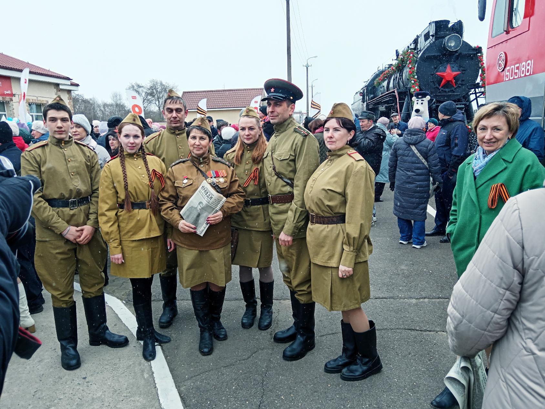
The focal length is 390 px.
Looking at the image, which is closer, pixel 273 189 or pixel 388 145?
pixel 273 189

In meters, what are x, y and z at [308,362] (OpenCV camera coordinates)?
(0.29, 1.27, 3.18)

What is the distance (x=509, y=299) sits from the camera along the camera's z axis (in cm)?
133

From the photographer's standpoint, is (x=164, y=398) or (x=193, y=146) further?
(x=193, y=146)

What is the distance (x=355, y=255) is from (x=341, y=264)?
0.39 feet

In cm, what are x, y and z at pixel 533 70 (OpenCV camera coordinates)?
(268, -138, 404)

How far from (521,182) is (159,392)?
289 cm

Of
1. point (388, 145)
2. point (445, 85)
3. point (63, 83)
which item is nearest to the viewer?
point (388, 145)

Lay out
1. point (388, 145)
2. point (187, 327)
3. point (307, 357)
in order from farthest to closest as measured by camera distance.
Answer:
point (388, 145) > point (187, 327) > point (307, 357)

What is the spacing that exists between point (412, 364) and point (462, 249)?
100cm

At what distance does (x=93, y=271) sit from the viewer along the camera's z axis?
344cm

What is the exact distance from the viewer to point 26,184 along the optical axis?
5.41 ft

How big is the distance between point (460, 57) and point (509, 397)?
496 inches

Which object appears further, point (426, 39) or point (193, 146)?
point (426, 39)

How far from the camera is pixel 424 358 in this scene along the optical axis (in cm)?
312

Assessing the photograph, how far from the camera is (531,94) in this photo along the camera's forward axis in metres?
4.07

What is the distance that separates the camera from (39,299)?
435 centimetres

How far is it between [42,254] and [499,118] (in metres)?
3.60

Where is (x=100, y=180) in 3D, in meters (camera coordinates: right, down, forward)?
(-1.43, -0.20, 3.28)

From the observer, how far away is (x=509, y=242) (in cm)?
129

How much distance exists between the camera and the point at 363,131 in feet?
23.6

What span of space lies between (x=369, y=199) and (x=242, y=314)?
204cm

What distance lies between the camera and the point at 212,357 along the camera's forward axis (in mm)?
3320
